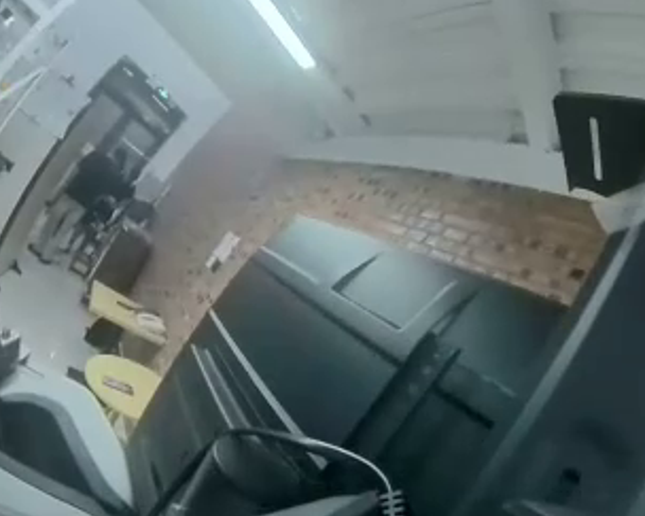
camera depth of the point at (495,200) = 48 inches.
camera depth of the point at (497,119) = 58 inches.
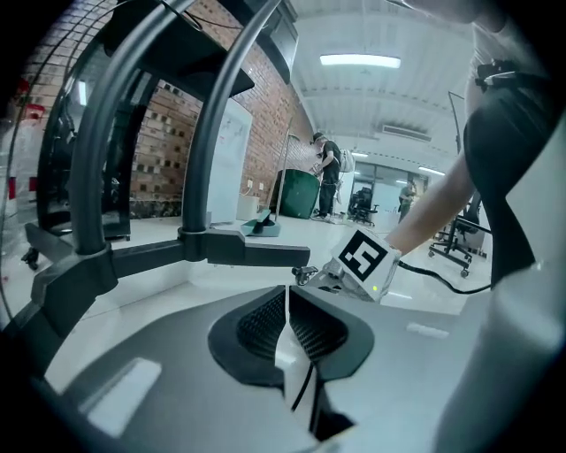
camera depth of the point at (329,286) = 8 inches.
camera depth of the point at (179,239) = 8 inches.
